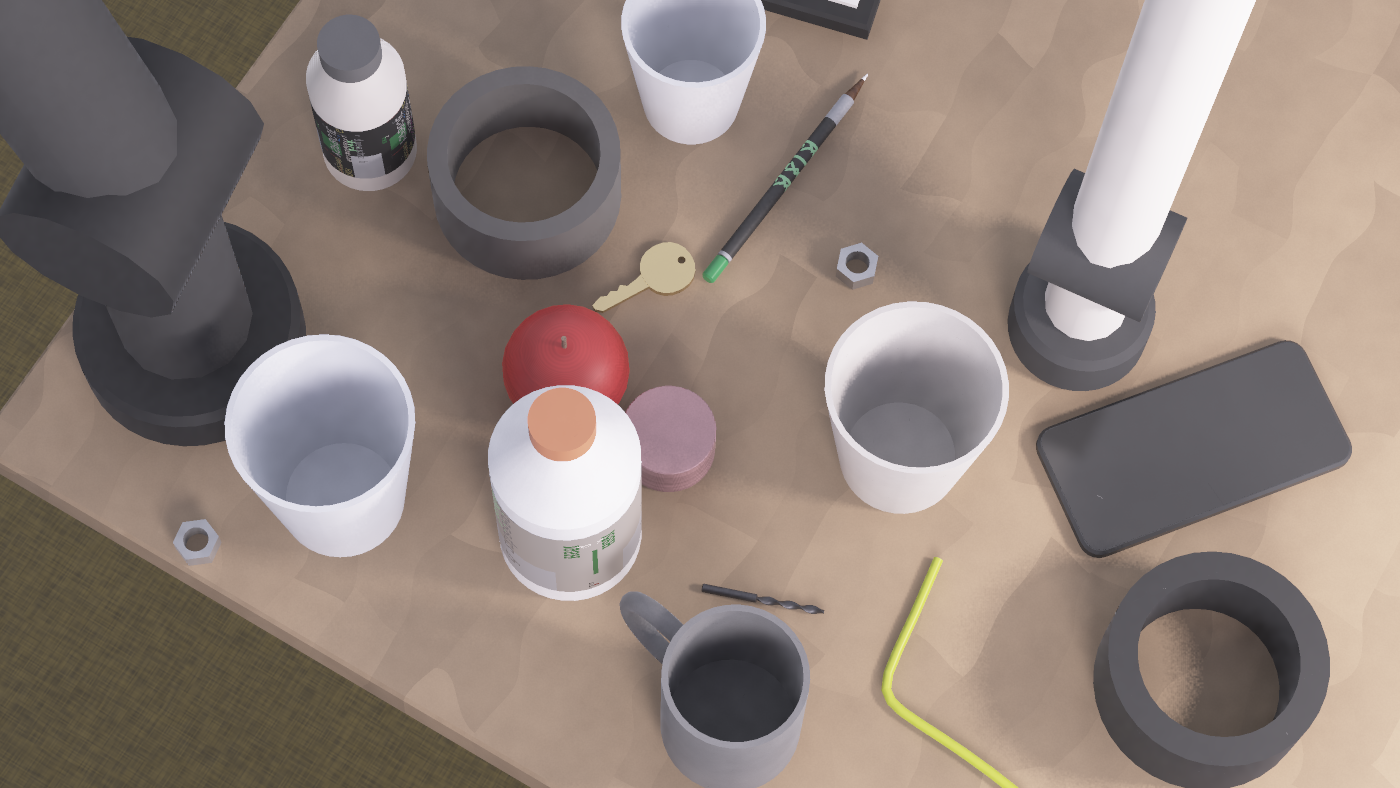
Depth estimate for the bottle at (567,491), please. Report lengths in cm. No need to be exact. Don't use digits. Answer: One hundred twenty-eight centimetres
Say the depth of the nut at (192,530). Report lengths in cm. No need to be exact. Don't use digits. Answer: One hundred forty centimetres
Does the pen at (781,183) fall at a range of less than 200 centimetres from the camera? Return a boolean. Answer: True
How far into the scene is point (753,569), counting from the camera (cm)? No need to be exact. Don't use digits. Answer: One hundred forty centimetres
Please compute the straight-line distance between the bottle at (567,491) and the nut at (192,530). Report lengths in cm. No need to be exact. Don't use digits. Answer: Twenty-two centimetres
If you measured straight from the pen at (781,183) to point (753,569) with a ruler, what would you get (cm)? No need to be exact. Don't use digits. Answer: Twenty centimetres
I want to know how far point (370,325) is from point (1118,506). Report lengths in cm. No need to be exact. Don't use digits. Answer: Thirty-eight centimetres
